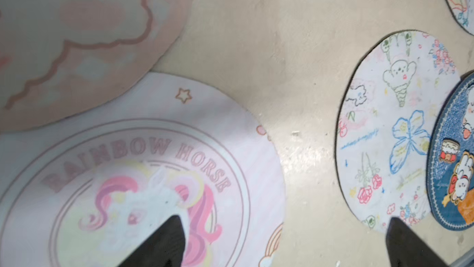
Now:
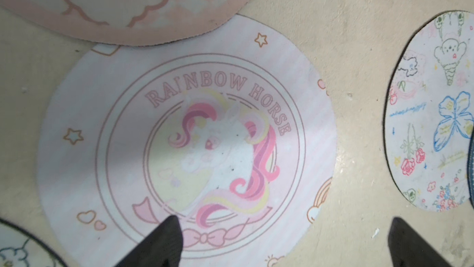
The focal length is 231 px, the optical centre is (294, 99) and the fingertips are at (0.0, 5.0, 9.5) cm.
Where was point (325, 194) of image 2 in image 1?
[277, 241]
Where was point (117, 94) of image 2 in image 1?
[2, 187]
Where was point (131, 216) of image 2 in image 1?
out of view
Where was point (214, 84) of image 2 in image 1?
[131, 153]
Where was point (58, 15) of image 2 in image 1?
out of view
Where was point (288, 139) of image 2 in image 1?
[228, 194]
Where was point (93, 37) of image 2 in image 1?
out of view
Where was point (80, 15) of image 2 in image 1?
out of view
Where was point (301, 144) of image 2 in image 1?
[245, 196]
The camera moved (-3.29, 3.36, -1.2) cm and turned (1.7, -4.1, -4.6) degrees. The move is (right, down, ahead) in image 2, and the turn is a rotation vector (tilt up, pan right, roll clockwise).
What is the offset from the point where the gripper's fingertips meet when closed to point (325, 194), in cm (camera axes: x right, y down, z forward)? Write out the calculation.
Same point in image 1: (277, 241)
Lens distortion: small
Without the rotation = (277, 241) rotated by (-1.7, 4.1, 4.6) degrees = (282, 249)
Parallax in y = 249 − 194 = 55 px
Pixels from centre = 249 − 99 = 150 px
Depth = (focal length × move down − pixels from centre × move ahead) / parallax = (231 × 3.36 − 150 × (-1.2)) / 55 = (776.16 − (-180)) / 55 = 956.16 / 55 = 17.4 cm
Right of the camera ≈ 2.3 cm
Down from the camera ≈ 6.7 cm
Offset = (right, down, depth) − fingertips = (2.3, 6.7, 17.4) − (0.0, 5.0, 9.5) = (2.3, 1.7, 7.9) cm
Would closing now pinch that exact spot? no
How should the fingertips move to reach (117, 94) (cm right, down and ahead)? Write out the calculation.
Same point in image 1: (2, 187)
Lens distortion: small
Without the rotation = (2, 187) rotated by (-1.7, 4.1, 4.6) degrees = (33, 166)
Parallax in x = 33 − 117 = -84 px
Pixels from centre = 33 − 294 = -261 px
Depth = (focal length × move right − pixels from centre × move ahead) / parallax = (231 × (-3.29) − (-261) × (-1.2)) / (-84) = (-759.99 − 313.2) / (-84) = -1073.19 / (-84) = 12.8 cm
Right of the camera = (x − centre x) × depth / focal length = (117 − 294) × 12.8 / 231 = -9.8 cm
Down from the camera = (y − centre y) × depth / focal length = (94 − 99) × 12.8 / 231 = -0.3 cm
Offset = (right, down, depth) − fingertips = (-9.8, -0.3, 12.8) − (0.0, 5.0, 9.5) = (-9.8, -5.3, 3.3) cm
Would closing now pinch that exact spot? no
